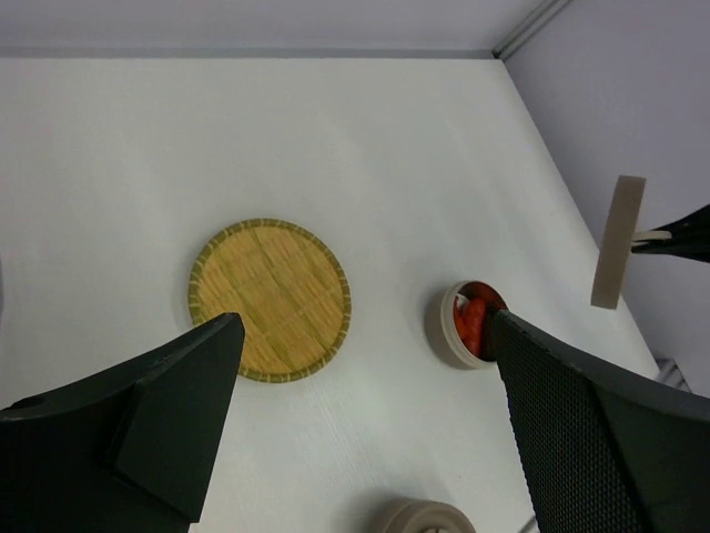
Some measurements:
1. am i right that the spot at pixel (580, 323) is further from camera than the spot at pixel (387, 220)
yes
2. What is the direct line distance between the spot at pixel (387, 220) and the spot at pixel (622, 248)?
about 30.8 centimetres
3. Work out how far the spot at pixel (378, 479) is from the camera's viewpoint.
about 47.3 centimetres
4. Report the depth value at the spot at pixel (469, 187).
about 71.0 centimetres
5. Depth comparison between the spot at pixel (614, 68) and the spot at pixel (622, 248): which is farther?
the spot at pixel (614, 68)
